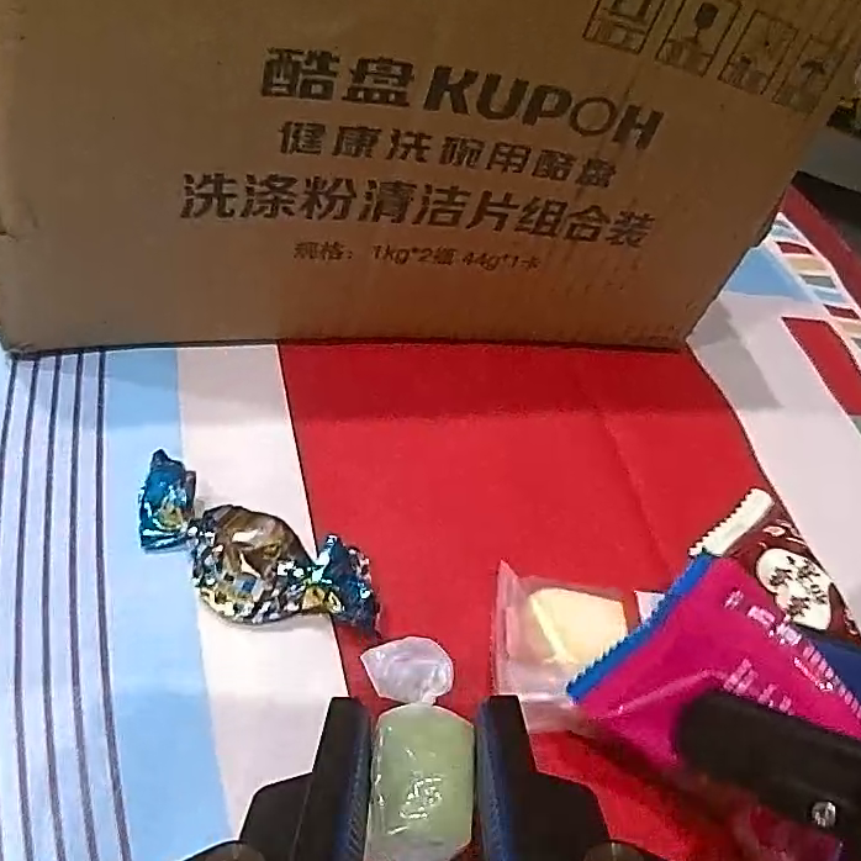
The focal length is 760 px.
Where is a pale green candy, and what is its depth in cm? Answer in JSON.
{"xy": [420, 738], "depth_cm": 11.7}
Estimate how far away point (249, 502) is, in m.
0.185
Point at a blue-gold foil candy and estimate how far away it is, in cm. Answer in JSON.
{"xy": [255, 571], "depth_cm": 15.8}
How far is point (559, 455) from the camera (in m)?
0.220
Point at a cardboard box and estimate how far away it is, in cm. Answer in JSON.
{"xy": [296, 64], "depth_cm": 14.0}
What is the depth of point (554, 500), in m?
0.210
